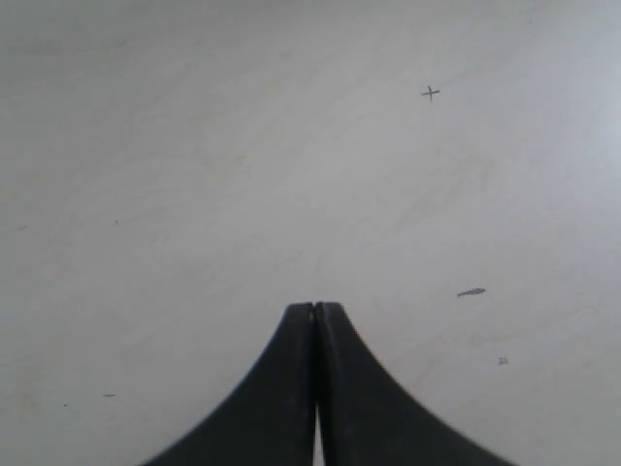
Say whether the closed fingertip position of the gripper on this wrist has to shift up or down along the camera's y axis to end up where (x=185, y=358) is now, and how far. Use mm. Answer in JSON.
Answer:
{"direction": "down", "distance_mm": 32}

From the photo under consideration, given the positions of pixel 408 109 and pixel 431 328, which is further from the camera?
pixel 408 109

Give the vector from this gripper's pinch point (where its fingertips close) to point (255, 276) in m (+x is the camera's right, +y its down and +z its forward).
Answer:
(-0.026, -0.002, 0.101)

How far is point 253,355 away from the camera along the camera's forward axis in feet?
0.688

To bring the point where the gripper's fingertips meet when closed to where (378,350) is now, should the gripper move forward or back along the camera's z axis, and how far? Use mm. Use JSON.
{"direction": "forward", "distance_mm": 96}

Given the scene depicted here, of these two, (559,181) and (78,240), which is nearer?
(78,240)

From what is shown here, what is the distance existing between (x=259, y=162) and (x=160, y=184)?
0.160 ft

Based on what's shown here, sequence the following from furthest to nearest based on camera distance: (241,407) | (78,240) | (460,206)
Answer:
(460,206) → (78,240) → (241,407)

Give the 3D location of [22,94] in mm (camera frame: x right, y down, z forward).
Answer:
(-141, -57, 238)

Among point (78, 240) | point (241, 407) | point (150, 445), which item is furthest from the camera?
point (78, 240)

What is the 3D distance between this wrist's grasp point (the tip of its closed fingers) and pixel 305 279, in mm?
103

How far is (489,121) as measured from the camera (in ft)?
0.843

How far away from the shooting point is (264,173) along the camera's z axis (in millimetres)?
236

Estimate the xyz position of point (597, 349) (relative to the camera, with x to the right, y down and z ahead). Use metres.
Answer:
(0.134, 0.064, 0.225)

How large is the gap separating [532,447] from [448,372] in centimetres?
4.6

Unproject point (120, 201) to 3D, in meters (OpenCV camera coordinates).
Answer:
(-0.088, -0.005, 0.226)

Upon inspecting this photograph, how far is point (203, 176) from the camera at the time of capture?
23.3cm

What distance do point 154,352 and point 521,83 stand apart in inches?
9.20

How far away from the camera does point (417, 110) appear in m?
0.255

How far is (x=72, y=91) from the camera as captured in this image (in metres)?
0.241

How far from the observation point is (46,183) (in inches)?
8.86

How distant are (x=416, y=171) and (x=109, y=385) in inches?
6.79

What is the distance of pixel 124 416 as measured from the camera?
198 mm

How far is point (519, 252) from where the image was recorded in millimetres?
236

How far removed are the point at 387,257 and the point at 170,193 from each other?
108mm

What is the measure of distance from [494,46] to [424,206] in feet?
0.354

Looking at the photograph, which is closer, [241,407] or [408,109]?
[241,407]
